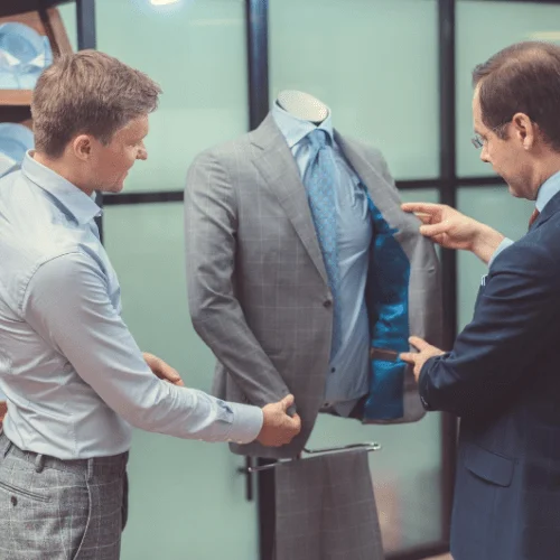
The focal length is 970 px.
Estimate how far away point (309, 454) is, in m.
2.795
